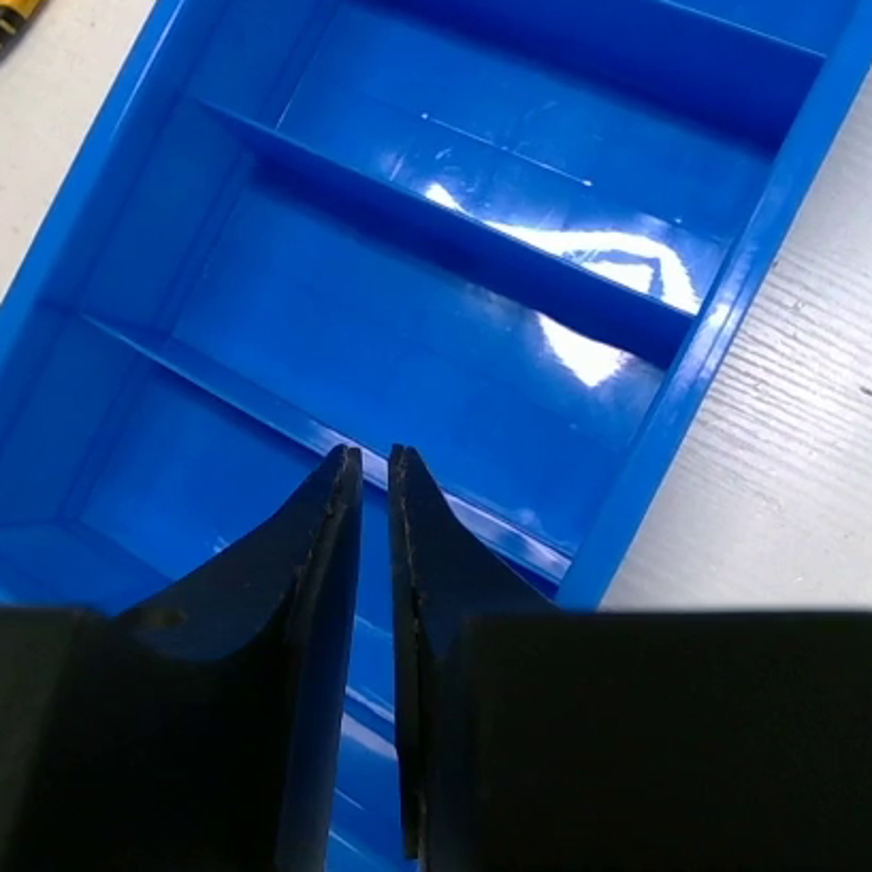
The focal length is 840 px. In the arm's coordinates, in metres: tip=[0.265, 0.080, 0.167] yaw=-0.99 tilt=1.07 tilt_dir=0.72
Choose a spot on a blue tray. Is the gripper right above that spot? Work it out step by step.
Blue tray: pixel (444, 180)
Going straight down, the gripper lands at: (494, 488)
Error right in the picture ≈ -0.017 m
Error up in the picture ≈ 0.113 m
Picture right, in the arm's axes = (cos(yaw), sin(yaw)) = (cos(-0.99), sin(-0.99)) = (0.549, -0.836)
Picture up, in the arm's axes = (-sin(yaw), cos(yaw)) = (0.836, 0.549)
Move = error right · picture right + error up · picture up = -0.017 · (0.549, -0.836) + 0.113 · (0.836, 0.549) = (0.085, 0.076) m
Target = tip + move = (0.265, 0.080) + (0.085, 0.076) = (0.350, 0.156) m
Distance to move = √(0.085² + 0.076²) = 0.114 m
Lined up (within 0.02 m)? 0.114 ≥ 0.02, so no
